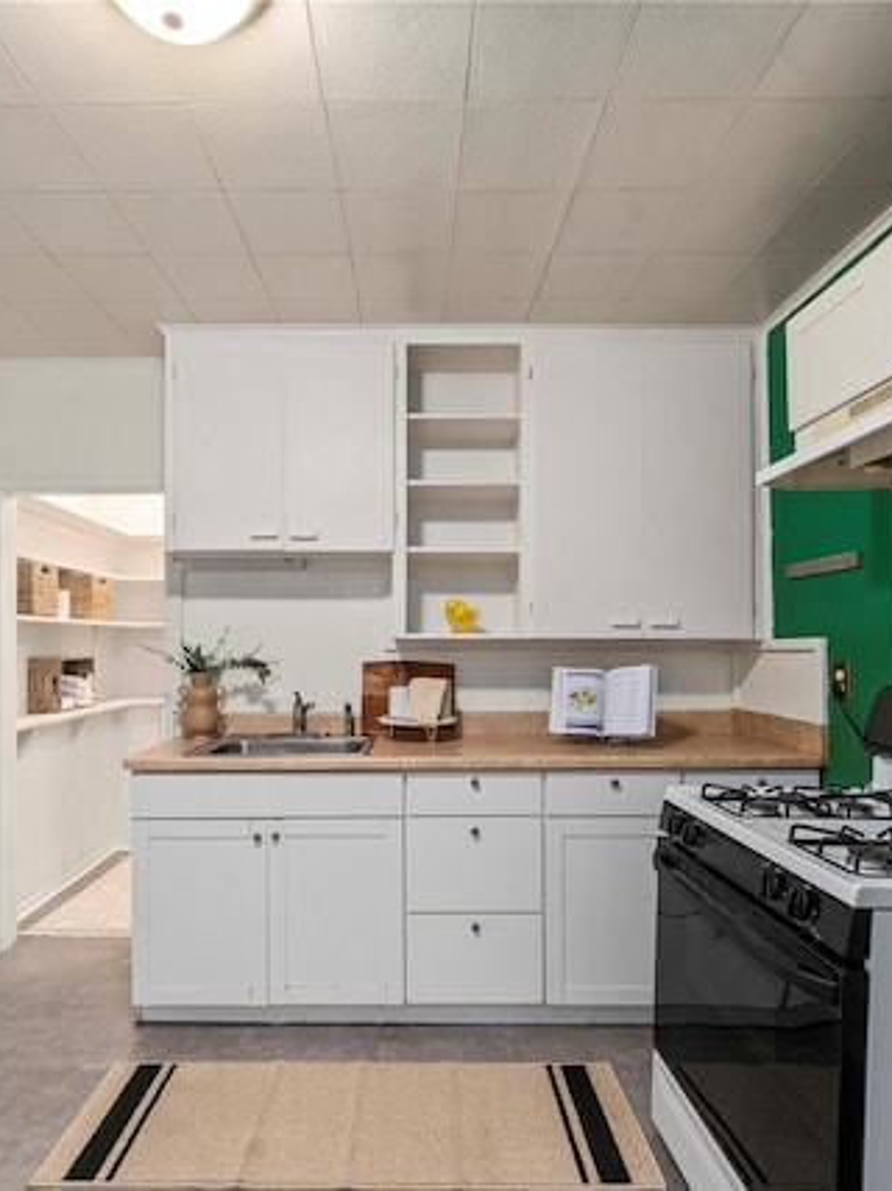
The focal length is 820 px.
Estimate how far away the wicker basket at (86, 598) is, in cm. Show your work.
Opposite edges: (59, 588), (113, 588)
Physical size ~ 30.6 cm
Apparent size = 113 - 59 = 54 px
Depth = focal length * physical size / apparent size = 820 * 30.6 / 54 = 464.7 cm
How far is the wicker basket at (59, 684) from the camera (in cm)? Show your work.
Opposite edges: (25, 685), (94, 685)
Physical size ~ 35.1 cm
Apparent size = 94 - 25 = 69 px
Depth = focal length * physical size / apparent size = 820 * 35.1 / 69 = 417.1 cm
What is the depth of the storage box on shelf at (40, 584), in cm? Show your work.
Opposite edges: (37, 561), (37, 616)
Physical size ~ 26.5 cm
Apparent size = 616 - 561 = 55 px
Depth = focal length * physical size / apparent size = 820 * 26.5 / 55 = 395.1 cm
